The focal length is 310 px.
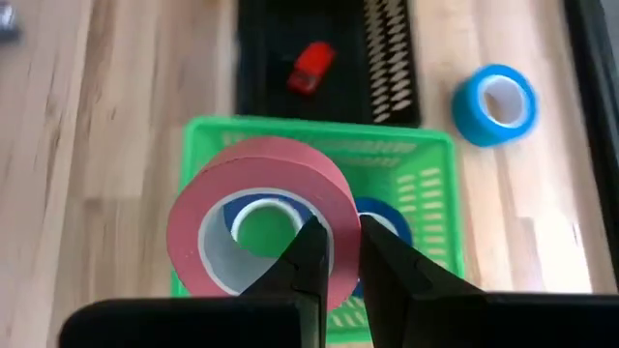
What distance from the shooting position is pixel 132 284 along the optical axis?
0.190 meters

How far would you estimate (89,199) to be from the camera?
195 millimetres

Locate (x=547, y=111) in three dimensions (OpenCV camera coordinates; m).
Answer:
(0.206, -0.056, 0.274)

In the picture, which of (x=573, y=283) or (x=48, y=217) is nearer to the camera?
(x=48, y=217)

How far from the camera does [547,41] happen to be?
0.949ft

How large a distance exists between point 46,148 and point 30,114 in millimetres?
25

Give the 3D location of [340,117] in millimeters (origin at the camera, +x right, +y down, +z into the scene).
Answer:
(20, -43, 235)

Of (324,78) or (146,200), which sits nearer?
(146,200)

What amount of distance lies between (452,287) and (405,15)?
7.63 inches

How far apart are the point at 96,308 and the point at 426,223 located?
186 millimetres

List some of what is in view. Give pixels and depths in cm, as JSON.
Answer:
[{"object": "green basket", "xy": [431, 156], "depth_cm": 19.3}, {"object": "pink tape roll", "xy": [258, 224], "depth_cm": 20.9}]

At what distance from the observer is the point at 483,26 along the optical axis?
0.279 m

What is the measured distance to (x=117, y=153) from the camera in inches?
8.02

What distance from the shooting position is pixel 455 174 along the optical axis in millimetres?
181

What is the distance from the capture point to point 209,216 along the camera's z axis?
9.5 centimetres

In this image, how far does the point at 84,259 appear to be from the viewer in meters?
0.188

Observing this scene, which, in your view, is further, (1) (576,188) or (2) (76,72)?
(1) (576,188)

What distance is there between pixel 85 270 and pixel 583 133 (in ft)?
1.310
